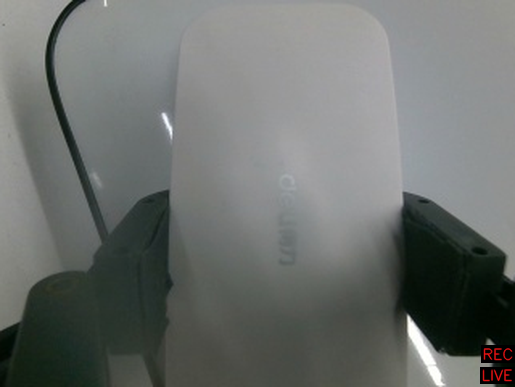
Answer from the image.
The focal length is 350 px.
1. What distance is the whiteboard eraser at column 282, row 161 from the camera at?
Looks like 8.9 cm.
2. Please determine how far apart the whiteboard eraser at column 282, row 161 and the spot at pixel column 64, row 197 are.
Around 10.1 cm, point to point.
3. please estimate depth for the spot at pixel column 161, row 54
Around 12.7 cm.
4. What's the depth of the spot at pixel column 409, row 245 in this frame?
About 8.6 cm.
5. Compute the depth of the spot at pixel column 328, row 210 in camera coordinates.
8.7 cm, roughly.
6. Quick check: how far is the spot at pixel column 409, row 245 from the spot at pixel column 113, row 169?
Just about 9.6 cm.
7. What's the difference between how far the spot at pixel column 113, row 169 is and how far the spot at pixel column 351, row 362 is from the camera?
The gap is 3.8 cm.
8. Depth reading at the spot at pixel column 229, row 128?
9.1 cm or so.
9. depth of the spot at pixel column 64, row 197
14.2 cm.
